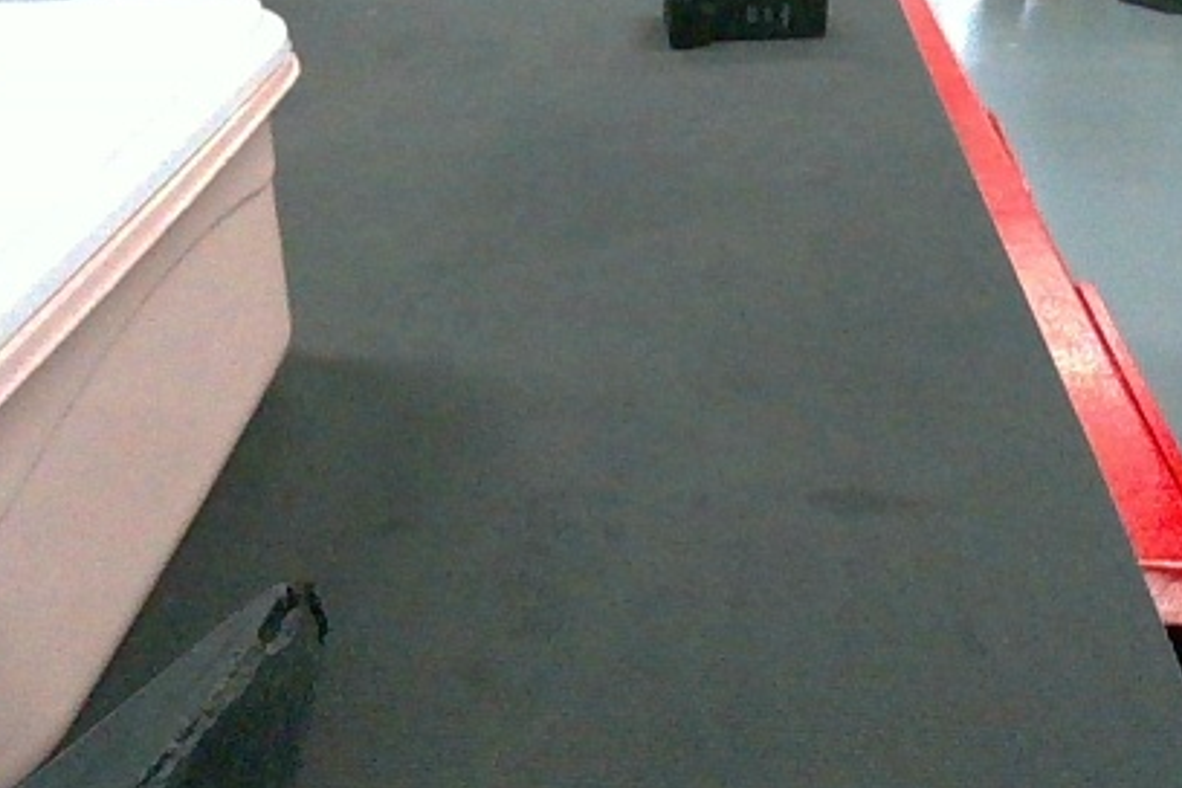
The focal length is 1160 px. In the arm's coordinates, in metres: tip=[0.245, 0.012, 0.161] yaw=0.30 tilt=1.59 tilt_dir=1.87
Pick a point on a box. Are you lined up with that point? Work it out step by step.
Box: pixel (21, 508)
Going straight down, the gripper lands: below the image
Gap right in the image ≈ -0.181 m
Gap up in the image ≈ 0.162 m
Image right, in the arm's axes = (cos(yaw), sin(yaw)) = (cos(0.30), sin(0.30)) = (0.955, 0.296)
Image up, in the arm's axes = (-sin(yaw), cos(yaw)) = (-0.296, 0.955)
Move = gap right * image right + gap up * image up = -0.181 * (0.955, 0.296) + 0.162 * (-0.296, 0.955) = (-0.221, 0.101) m
New position = tip + move = (0.245, 0.012) + (-0.221, 0.101) = (0.024, 0.113) m
Length of the move = sqrt((-0.221)^2 + 0.101^2) = 0.243 m
Lined up (within 0.02 m)? 0.243 >= 0.02, so no
